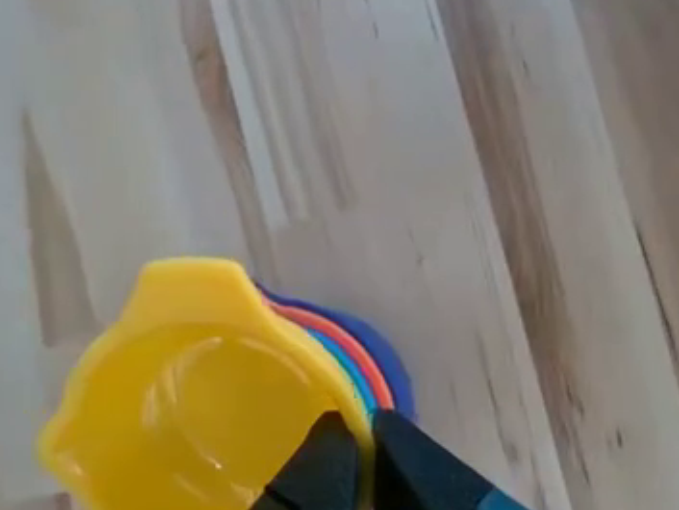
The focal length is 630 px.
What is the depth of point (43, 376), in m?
0.303
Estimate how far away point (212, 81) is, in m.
0.267
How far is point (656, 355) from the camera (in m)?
0.216
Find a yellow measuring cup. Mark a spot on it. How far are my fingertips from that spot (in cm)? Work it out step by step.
Where the fingertips would meet: at (363, 438), depth ≈ 10.9 cm
Yellow measuring cup: at (204, 383), depth ≈ 11.7 cm
Ahead = object depth − fingertip depth = 11.7 − 10.9 = 0.8 cm
Right of the fingertips ≈ -2.9 cm
Down from the fingertips ≈ -0.9 cm
Distance = √(ahead² + right² + down²) = √(0.8² + (-2.9)² + (-0.9)²) = 3.1 cm
